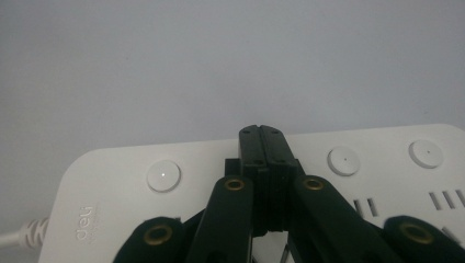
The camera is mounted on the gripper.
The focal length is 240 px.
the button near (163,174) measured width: 14 mm
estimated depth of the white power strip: 109 mm
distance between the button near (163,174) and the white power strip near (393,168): 104 mm
